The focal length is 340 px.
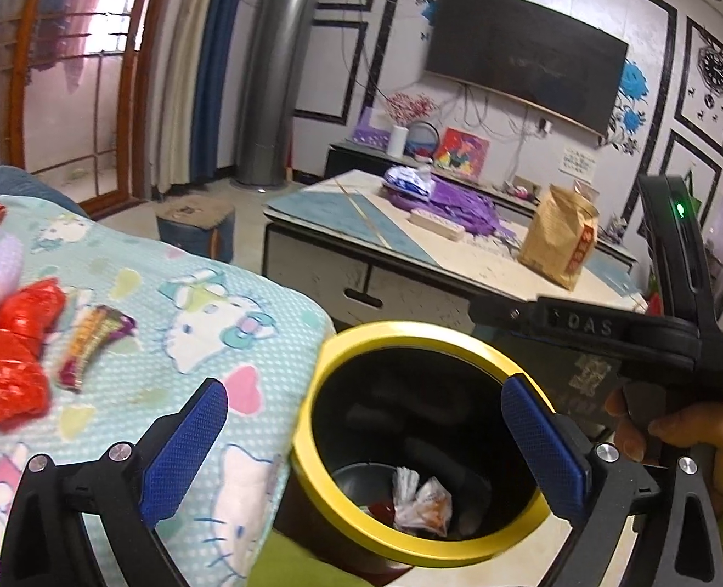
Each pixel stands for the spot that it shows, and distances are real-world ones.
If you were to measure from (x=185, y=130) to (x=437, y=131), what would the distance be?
1587mm

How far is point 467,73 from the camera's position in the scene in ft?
5.611

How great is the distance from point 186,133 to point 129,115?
0.432 metres

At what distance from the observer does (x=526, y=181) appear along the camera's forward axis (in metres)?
1.924

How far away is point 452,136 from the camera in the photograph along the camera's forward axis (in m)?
1.976

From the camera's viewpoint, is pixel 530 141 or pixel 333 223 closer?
pixel 333 223

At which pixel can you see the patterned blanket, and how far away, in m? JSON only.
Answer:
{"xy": [229, 315], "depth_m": 0.247}

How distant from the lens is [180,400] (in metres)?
0.171

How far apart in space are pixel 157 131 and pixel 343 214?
1.552 meters

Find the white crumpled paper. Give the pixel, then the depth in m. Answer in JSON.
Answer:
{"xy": [418, 500], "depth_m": 0.385}

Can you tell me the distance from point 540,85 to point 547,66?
0.151 m

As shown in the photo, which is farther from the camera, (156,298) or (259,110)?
(259,110)

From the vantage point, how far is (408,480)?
0.438 meters

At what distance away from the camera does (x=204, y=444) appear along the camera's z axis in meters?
0.088

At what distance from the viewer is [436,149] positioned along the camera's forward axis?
6.659 ft

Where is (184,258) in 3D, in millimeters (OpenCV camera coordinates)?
(-183, -36, 313)

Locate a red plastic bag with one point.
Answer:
(14, 358)

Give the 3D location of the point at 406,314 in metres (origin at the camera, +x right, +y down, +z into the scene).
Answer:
(0.114, 0.052, 0.849)

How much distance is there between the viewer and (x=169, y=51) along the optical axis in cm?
134.4

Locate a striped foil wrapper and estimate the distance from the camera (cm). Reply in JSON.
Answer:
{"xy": [94, 341], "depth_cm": 17.2}

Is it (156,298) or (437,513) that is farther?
(437,513)
